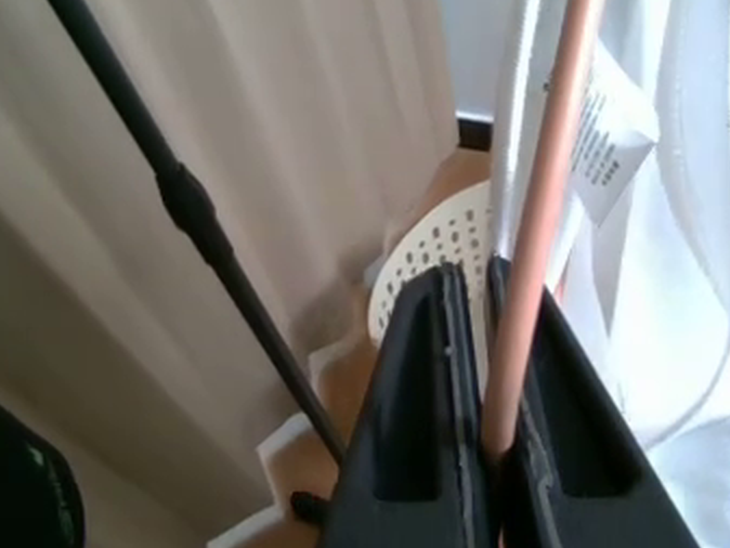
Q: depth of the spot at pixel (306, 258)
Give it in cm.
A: approximately 115.1 centimetres
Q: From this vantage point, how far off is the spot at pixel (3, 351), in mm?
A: approximately 735 millimetres
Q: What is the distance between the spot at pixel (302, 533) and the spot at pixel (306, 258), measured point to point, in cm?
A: approximately 46.6 centimetres
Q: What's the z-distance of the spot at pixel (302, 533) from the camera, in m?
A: approximately 1.171 metres
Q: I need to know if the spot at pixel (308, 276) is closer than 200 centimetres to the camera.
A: yes
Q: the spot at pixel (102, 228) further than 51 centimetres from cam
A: yes
